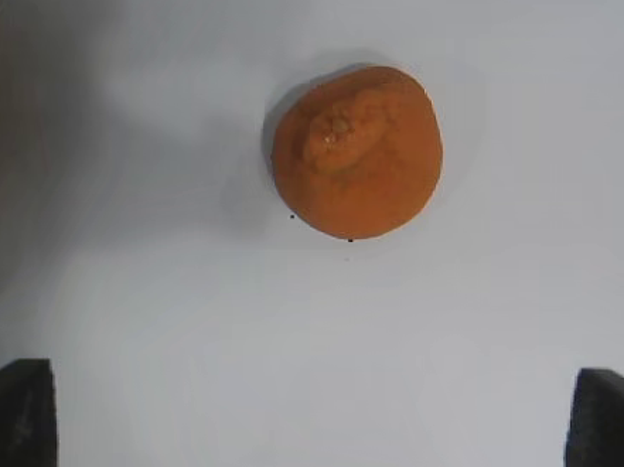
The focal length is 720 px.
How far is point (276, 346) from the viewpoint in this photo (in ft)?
1.088

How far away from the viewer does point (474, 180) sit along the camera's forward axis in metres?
0.325

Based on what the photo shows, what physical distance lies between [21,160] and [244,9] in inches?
4.91

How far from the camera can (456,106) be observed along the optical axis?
325mm

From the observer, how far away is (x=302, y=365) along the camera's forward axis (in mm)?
331

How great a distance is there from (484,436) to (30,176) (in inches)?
9.41

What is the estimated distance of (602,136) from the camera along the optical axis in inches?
12.64

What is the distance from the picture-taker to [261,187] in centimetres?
33.2

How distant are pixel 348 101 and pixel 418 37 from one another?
0.055m

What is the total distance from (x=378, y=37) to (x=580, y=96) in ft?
0.306

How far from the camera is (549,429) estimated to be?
1.059ft

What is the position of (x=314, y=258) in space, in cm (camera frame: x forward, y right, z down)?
(32.9, 0.1, 1.1)

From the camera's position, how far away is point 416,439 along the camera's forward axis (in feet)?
1.074

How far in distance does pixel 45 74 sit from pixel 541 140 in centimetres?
22.8

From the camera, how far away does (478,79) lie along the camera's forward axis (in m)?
0.325

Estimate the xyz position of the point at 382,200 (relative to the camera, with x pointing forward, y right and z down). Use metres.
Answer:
(0.301, 0.029, -0.014)

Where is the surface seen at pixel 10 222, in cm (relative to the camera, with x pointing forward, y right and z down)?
(34.0, -14.0, -0.5)

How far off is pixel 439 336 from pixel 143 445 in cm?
14.4
